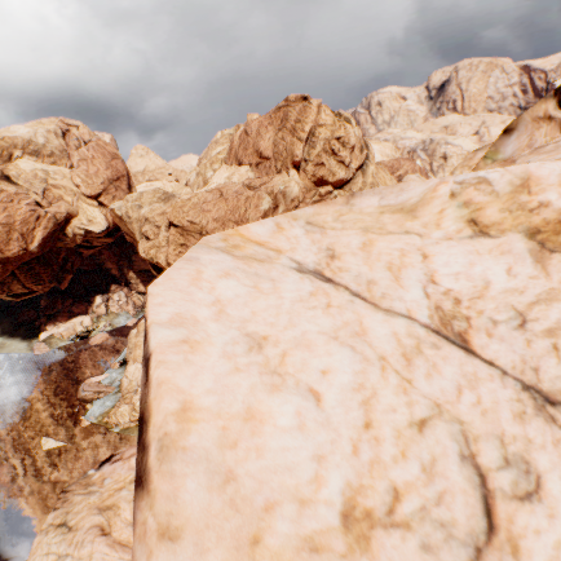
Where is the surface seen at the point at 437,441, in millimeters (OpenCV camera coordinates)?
(2076, 2159, 5593)

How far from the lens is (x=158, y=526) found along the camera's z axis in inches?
158

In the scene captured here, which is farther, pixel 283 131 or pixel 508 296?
pixel 283 131

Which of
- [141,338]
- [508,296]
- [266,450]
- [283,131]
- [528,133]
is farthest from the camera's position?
[283,131]

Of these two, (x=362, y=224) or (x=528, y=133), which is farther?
(x=528, y=133)

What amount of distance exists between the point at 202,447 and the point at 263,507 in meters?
0.88

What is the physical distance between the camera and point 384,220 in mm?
8784

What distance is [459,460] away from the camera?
5.54m

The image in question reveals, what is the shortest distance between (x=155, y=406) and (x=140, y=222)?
225 feet

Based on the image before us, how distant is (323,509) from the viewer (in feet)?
14.7

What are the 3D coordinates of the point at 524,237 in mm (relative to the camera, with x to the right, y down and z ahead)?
(4643, -804, 8432)

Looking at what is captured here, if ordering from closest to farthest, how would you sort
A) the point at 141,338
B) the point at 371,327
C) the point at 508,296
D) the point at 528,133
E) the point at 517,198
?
the point at 371,327 → the point at 508,296 → the point at 517,198 → the point at 528,133 → the point at 141,338

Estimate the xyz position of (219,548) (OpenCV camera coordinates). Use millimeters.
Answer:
(-615, 2672, 3931)

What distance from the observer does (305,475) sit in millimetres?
4649

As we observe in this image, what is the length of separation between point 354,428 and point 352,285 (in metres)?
2.70

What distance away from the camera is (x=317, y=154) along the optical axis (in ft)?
216

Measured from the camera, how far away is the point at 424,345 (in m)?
6.57

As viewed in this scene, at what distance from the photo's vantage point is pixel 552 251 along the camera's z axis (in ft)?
27.2

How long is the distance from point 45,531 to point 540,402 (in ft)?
65.9

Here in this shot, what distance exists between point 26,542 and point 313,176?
59.0m

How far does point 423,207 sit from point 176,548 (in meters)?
7.66

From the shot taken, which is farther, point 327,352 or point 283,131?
point 283,131

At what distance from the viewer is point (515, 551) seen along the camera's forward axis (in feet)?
16.6
